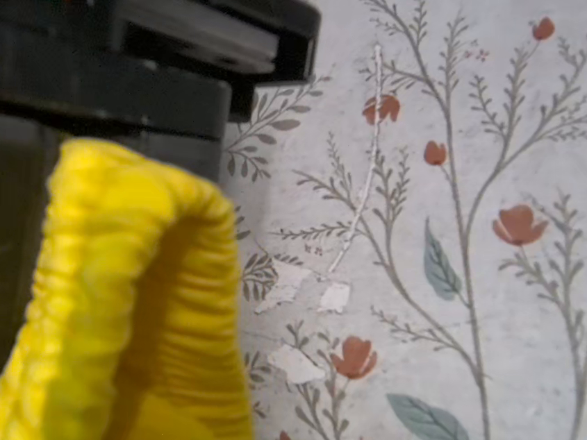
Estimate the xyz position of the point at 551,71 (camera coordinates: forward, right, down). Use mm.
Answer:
(163, 74, -40)

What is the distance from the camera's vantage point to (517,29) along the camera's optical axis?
0.172m

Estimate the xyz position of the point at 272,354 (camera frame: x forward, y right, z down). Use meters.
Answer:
(0.151, -0.008, 0.042)

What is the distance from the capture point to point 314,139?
180 mm

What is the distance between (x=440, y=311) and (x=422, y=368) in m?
0.016

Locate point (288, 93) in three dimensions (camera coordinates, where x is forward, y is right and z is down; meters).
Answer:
(0.191, -0.004, -0.046)

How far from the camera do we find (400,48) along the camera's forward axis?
18.3 cm

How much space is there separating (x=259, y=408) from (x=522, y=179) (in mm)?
100

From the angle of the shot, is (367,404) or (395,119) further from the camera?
(395,119)

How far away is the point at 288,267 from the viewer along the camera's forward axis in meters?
0.162

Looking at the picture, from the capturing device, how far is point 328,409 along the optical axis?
0.140 m

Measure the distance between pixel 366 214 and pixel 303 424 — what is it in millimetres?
66

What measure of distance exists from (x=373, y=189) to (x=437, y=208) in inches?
0.80

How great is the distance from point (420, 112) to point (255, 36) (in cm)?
9.0

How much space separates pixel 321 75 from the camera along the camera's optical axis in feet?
0.621

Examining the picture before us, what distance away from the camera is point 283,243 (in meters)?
0.166

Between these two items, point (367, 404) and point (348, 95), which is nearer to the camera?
point (367, 404)

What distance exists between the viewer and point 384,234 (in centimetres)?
15.7

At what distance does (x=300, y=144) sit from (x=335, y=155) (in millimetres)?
15

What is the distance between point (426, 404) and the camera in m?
0.135
